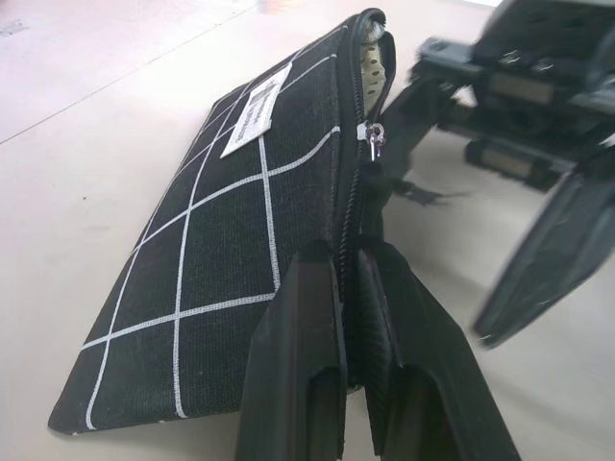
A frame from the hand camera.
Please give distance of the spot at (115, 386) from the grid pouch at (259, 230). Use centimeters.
7.1 cm
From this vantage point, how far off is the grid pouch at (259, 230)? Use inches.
4.5 in
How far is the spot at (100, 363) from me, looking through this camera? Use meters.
0.133 m
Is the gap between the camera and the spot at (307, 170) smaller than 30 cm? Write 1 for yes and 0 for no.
1
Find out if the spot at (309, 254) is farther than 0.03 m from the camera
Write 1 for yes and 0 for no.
1
